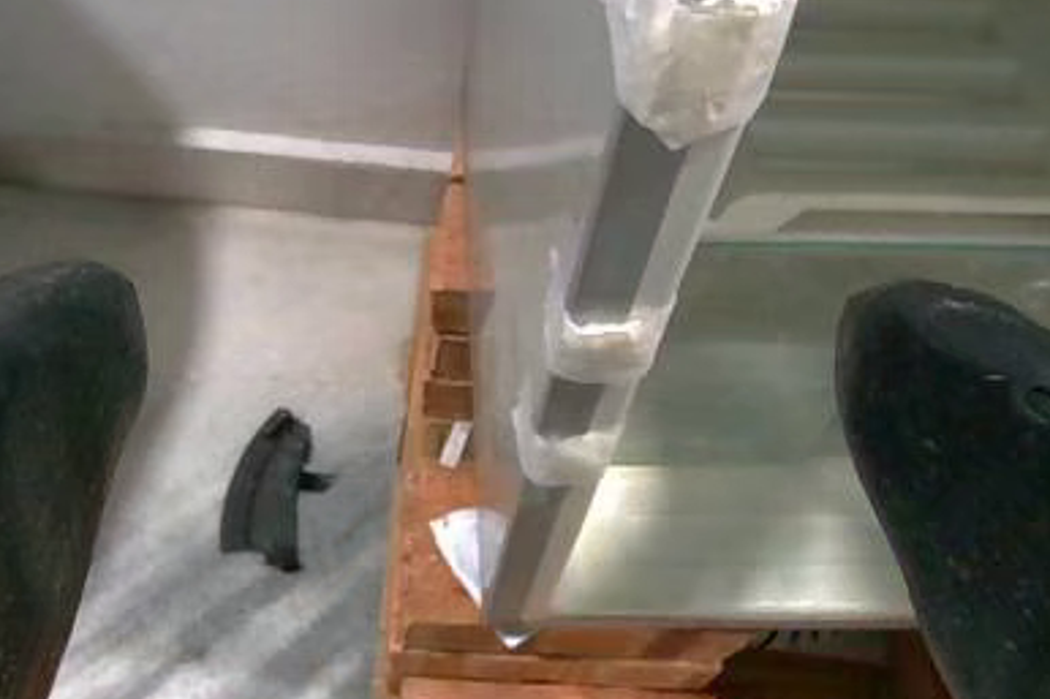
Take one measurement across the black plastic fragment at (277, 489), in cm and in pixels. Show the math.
Physical size ≈ 10.6 cm
Opposite edges: (256, 551), (301, 423)
Size in pixels = √((301 − 256)² + (551 − 423)²) = 136 px
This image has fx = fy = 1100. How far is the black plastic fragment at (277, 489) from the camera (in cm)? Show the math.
Depth = focal length × physical size / size in pixels = 1100 × 10.6 / 136 = 85.7 cm
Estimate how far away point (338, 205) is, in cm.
98.2
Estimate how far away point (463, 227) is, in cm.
78.3
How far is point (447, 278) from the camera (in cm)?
76.6
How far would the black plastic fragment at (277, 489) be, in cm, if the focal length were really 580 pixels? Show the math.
Depth = focal length × physical size / size in pixels = 580 × 10.6 / 136 = 45.2 cm
